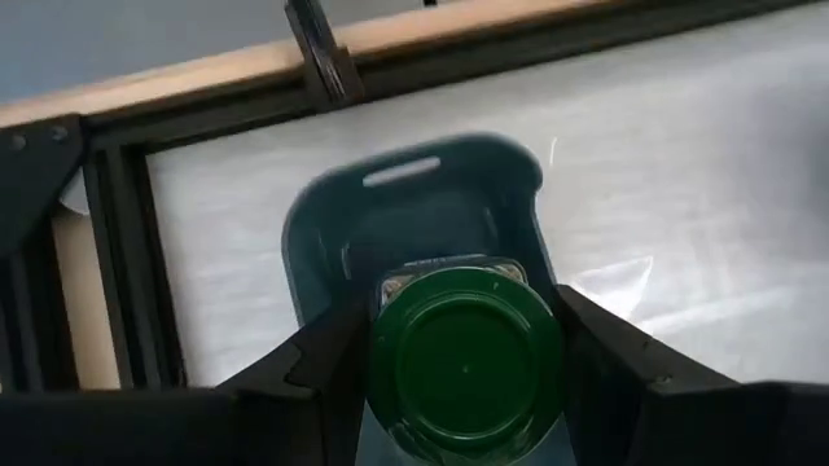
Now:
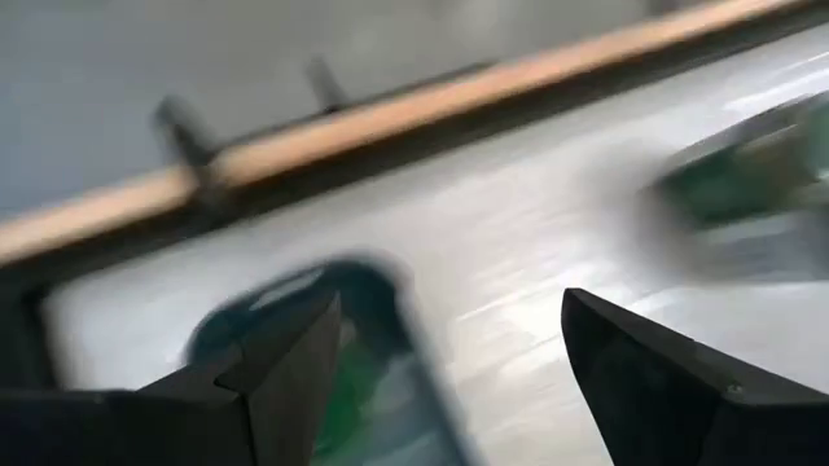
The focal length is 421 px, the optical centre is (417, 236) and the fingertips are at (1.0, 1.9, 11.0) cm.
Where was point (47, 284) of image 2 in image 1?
[150, 141]
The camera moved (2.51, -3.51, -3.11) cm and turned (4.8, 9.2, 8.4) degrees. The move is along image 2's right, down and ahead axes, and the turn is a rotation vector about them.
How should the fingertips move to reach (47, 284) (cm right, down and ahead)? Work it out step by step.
Match in image 1: (150, 141)
Lens distortion: small
Corrected for the turn = (150, 141) rotated by (-4.8, -9.2, -8.4) degrees = (38, 217)
Parallax in y = 217 − 284 = -67 px
Pixels from centre = 217 − 236 = -19 px
Depth = (focal length × move down − pixels from centre × move ahead) / parallax = (421 × (-3.51) − (-19) × (-3.11)) / (-67) = (-1477.71 − 59.09) / (-67) = -1536.8 / (-67) = 22.9 cm
Right of the camera ≈ -20.4 cm
Down from the camera ≈ 2.6 cm
Offset = (right, down, depth) − fingertips = (-20.4, 2.6, 22.9) − (1.0, 1.9, 11.0) = (-21.4, 0.7, 11.9) cm
If I closed now, would that point be between the fingertips? no
